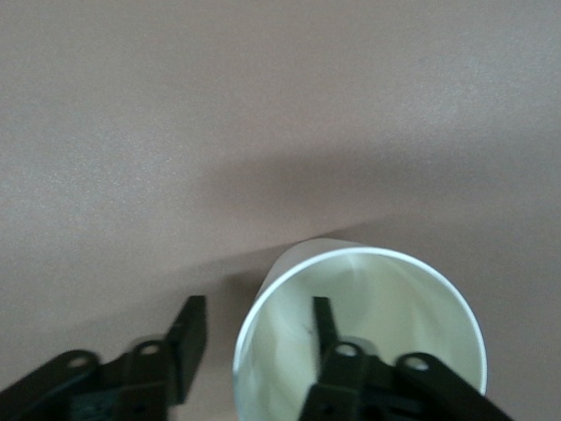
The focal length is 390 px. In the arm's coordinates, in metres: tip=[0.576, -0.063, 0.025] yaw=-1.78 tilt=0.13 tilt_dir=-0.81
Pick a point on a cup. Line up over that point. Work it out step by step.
Cup: pixel (400, 311)
Spot straight below the gripper: (257, 331)
Gap right in the picture ≈ 0.063 m
Gap up in the picture ≈ 0.004 m
Picture right, in the arm's axes = (cos(yaw), sin(yaw)) = (cos(-1.78), sin(-1.78)) = (-0.208, -0.978)
Picture up, in the arm's axes = (-sin(yaw), cos(yaw)) = (0.978, -0.208)
Move = gap right · picture right + gap up · picture up = 0.063 · (-0.208, -0.978) + 0.004 · (0.978, -0.208) = (-0.009, -0.062) m
Target = tip + move = (0.576, -0.063) + (-0.009, -0.062) = (0.567, -0.125) m
Distance to move = √((-0.009)² + (-0.062)²) = 0.063 m
Lined up before the move (within 0.02 m)? 0.063 ≥ 0.02, so no
